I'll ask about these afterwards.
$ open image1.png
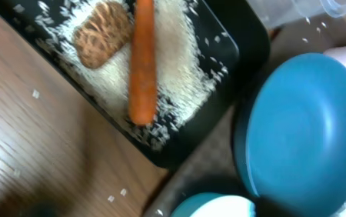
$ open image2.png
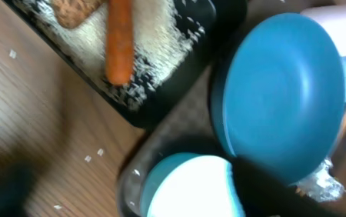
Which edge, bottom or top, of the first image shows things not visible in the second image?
top
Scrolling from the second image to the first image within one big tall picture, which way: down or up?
up
